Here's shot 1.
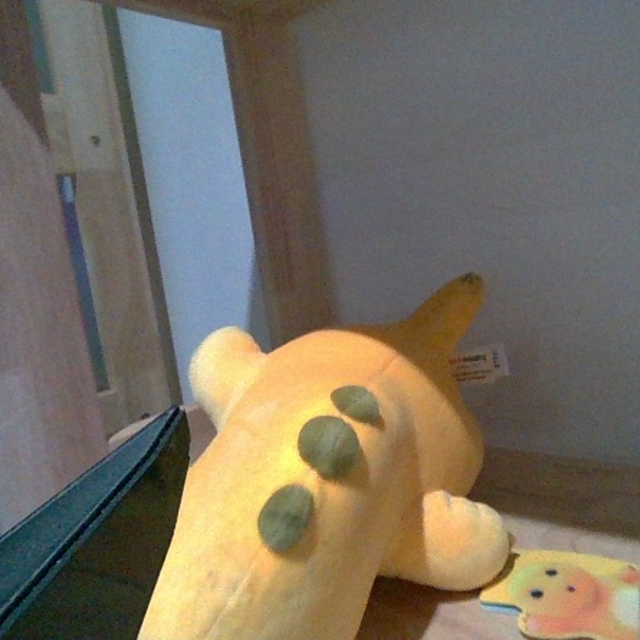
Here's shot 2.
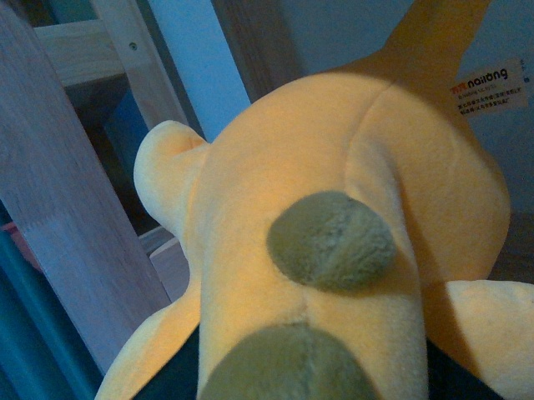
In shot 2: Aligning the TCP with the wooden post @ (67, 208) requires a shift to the left.
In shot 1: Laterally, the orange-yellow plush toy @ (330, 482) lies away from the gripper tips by 2.5 centimetres to the left.
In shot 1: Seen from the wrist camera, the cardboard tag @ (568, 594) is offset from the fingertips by 8.9 centimetres to the right.
